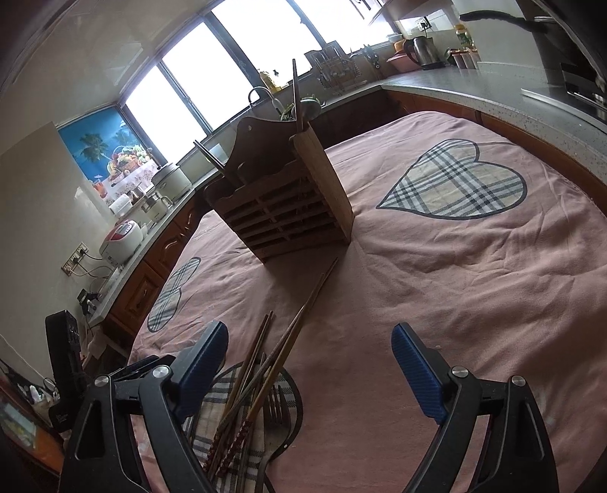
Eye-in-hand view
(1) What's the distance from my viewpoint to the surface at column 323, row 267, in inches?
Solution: 10 inches
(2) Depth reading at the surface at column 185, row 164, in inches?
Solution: 77 inches
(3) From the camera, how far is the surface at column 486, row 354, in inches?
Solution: 4 inches
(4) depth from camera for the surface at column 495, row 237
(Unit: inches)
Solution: 6 inches
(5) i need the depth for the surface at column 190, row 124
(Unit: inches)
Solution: 72 inches
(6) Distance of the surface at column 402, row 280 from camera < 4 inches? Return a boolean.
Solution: false
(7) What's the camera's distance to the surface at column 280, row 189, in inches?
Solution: 10 inches
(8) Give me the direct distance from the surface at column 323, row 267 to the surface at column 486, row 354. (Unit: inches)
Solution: 8 inches
